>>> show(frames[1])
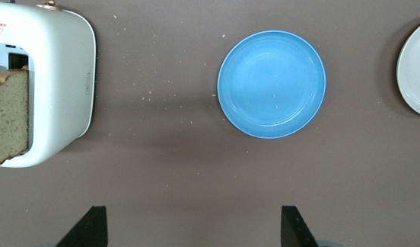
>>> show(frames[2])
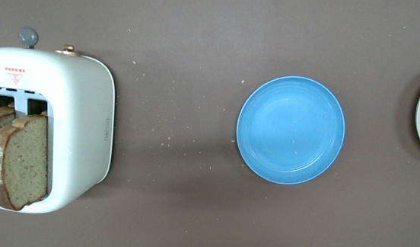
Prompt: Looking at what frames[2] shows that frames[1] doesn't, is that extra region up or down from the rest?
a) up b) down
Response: a

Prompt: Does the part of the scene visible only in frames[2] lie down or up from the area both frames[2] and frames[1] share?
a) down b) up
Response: b

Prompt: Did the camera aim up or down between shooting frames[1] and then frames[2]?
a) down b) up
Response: b

